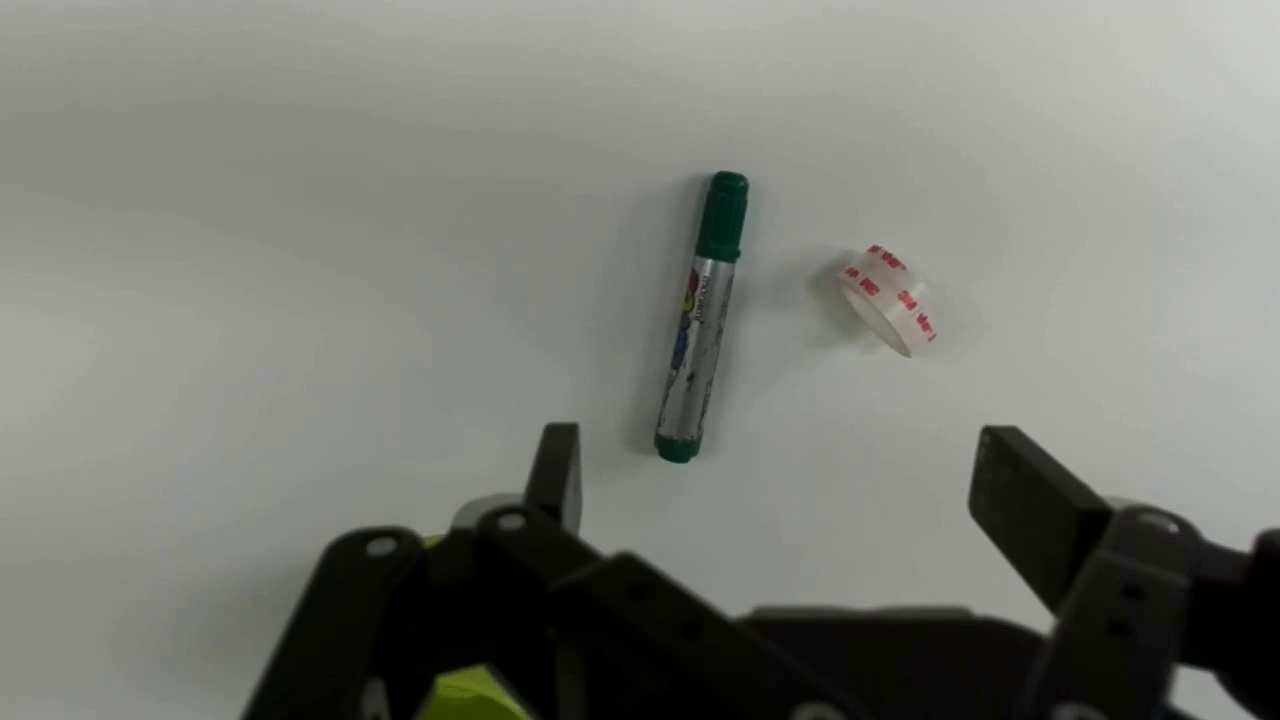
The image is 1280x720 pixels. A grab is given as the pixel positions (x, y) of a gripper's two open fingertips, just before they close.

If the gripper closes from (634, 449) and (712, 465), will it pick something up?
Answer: No

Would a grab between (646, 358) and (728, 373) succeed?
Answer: Yes

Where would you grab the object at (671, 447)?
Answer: [[651, 310], [744, 326]]

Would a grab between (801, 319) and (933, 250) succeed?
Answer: Yes

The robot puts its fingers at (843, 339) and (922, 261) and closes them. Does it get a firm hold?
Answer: Yes

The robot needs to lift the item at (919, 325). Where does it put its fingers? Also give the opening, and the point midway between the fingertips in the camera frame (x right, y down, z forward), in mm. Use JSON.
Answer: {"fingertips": [[838, 328], [919, 261]], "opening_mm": 42, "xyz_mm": [96, -28, 300]}

